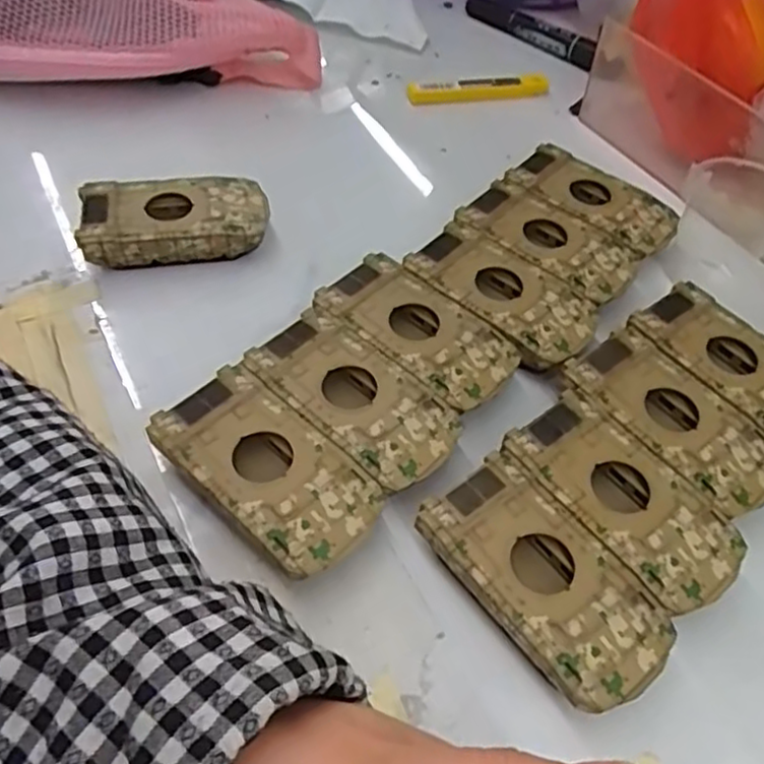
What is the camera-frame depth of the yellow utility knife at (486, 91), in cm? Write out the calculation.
Edge pixels: (406, 95), (549, 84)
Actual size across the view ≈ 10.3 cm
Size in the image = √((549 − 406)² + (95 − 84)²) = 143 px
Focal length ≈ 710 px
Depth = focal length × actual size / size in the image = 710 × 10.3 / 143 = 51.1 cm
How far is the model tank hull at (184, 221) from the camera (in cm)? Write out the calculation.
Edge pixels: (78, 226), (270, 218)
Actual size across the view ≈ 10.5 cm
Size in the image = √((270 − 78)² + (226 − 218)²) = 192 px
Depth = focal length × actual size / size in the image = 710 × 10.5 / 192 = 38.8 cm
